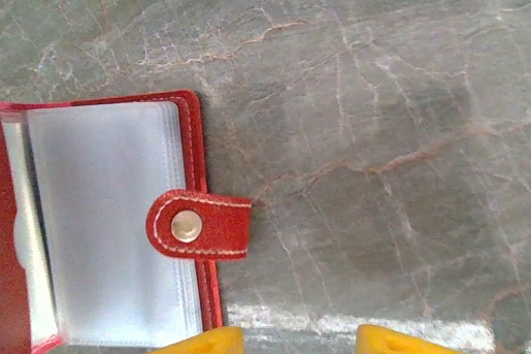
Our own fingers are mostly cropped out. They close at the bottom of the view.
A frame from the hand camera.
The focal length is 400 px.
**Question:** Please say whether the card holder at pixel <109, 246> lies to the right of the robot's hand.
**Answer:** No

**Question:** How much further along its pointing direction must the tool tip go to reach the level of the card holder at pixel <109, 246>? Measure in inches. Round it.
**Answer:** 3 in along the approach axis.

